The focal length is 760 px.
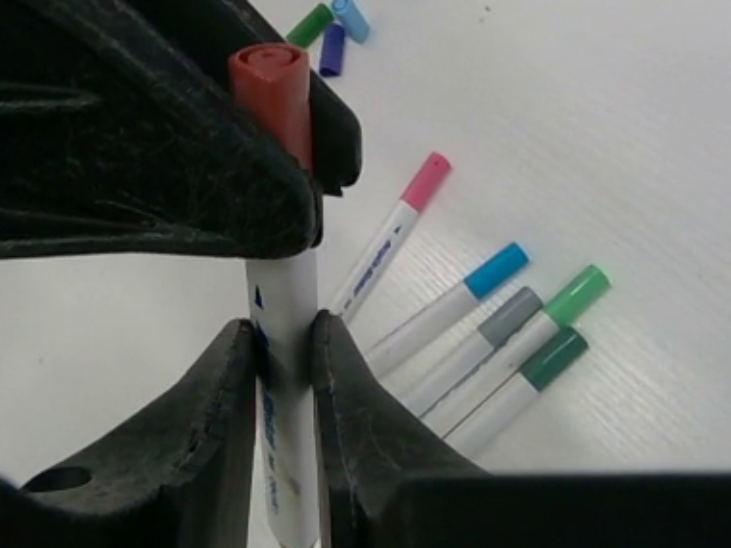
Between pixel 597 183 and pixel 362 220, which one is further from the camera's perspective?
pixel 362 220

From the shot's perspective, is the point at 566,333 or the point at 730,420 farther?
the point at 566,333

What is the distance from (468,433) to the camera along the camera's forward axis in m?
0.341

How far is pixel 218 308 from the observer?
1.343 feet

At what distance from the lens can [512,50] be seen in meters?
0.390

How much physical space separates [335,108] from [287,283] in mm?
31

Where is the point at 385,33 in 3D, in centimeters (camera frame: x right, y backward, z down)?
(1.1, -42.1, -13.5)

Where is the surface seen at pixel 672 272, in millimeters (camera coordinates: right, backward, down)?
(130, -333, -1)

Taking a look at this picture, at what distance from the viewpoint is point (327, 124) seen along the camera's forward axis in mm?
123

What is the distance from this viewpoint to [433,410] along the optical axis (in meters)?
0.347

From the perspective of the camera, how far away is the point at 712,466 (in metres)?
0.308

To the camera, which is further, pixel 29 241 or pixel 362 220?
pixel 362 220

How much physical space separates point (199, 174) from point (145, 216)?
12 millimetres

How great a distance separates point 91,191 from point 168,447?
0.145 ft

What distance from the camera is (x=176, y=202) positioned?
0.355 ft

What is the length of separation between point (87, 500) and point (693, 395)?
11.74 inches

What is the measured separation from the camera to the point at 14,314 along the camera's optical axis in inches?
18.22

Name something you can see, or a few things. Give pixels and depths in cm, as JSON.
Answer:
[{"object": "white pen", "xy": [287, 443], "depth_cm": 15.3}]
